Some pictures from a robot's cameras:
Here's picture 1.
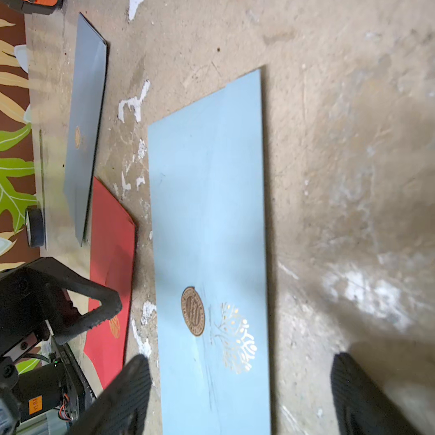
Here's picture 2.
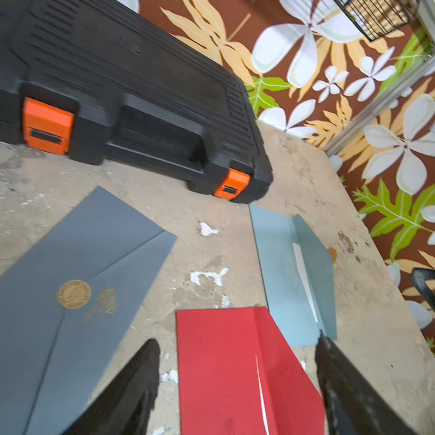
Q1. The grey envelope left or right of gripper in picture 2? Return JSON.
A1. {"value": "left"}

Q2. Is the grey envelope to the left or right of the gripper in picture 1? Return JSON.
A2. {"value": "left"}

